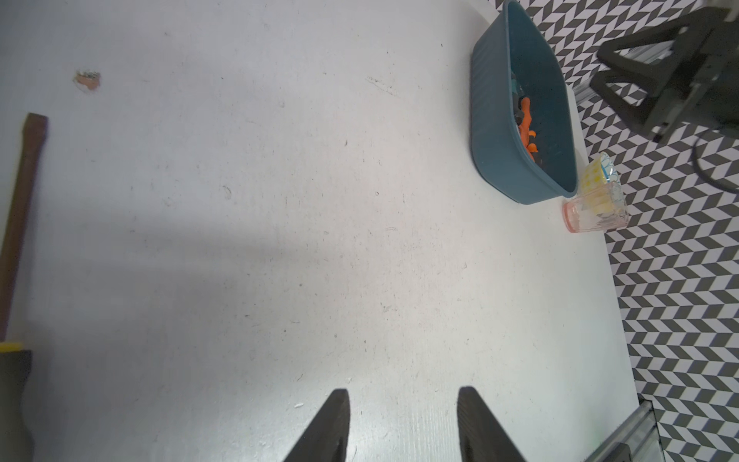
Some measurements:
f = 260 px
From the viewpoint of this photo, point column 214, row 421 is 0.137 m away.
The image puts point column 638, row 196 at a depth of 0.604 m.
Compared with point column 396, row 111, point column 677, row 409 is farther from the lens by 0.241 m.
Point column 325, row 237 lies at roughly 0.197 m from the camera.
